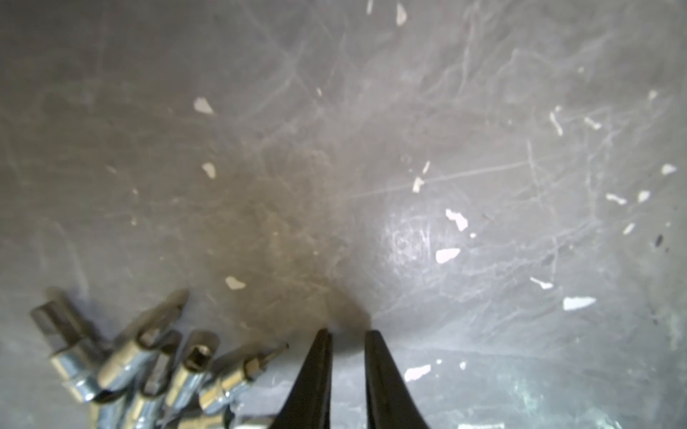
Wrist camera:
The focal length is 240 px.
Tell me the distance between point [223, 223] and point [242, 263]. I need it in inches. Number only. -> 0.6
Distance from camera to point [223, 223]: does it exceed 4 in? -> no
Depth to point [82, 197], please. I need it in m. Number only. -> 0.076
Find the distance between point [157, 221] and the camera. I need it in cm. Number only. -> 8.0
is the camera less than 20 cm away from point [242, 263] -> yes
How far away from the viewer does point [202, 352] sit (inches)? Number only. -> 3.6
